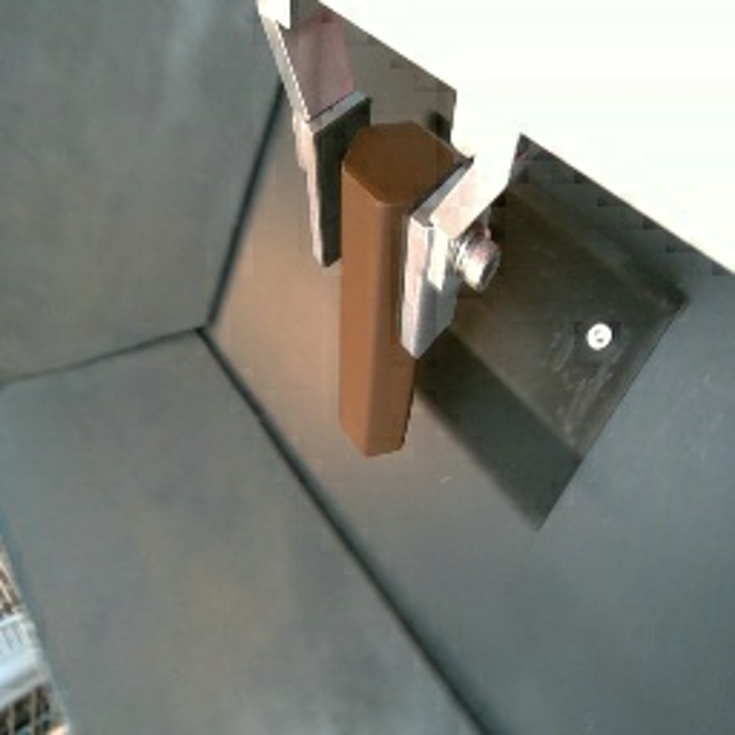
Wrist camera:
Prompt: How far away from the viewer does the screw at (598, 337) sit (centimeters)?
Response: Approximately 22.7cm.

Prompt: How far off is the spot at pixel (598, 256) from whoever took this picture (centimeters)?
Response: Around 22.8cm.

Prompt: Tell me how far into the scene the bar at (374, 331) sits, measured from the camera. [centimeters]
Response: 14.7cm or so.

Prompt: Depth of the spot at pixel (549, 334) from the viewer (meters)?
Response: It's roughly 0.244m from the lens.

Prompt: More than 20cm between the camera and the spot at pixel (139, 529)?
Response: yes

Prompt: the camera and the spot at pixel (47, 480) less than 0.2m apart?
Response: no

